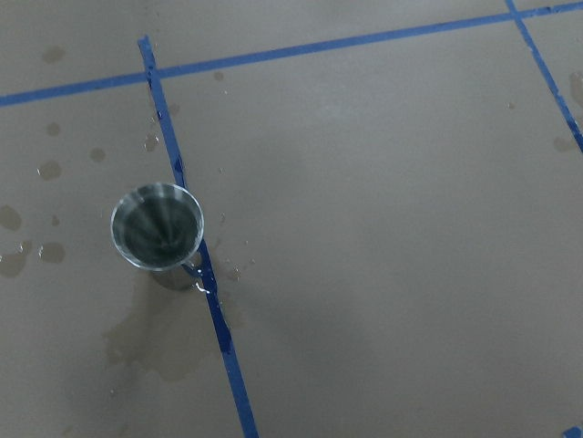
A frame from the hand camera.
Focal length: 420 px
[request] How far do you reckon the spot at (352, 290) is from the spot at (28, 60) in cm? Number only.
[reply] 34
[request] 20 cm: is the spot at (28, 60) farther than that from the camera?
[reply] yes
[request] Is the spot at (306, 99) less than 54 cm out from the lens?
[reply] yes
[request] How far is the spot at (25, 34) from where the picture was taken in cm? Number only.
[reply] 37
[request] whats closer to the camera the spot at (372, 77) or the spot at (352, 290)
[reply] spot at (352, 290)
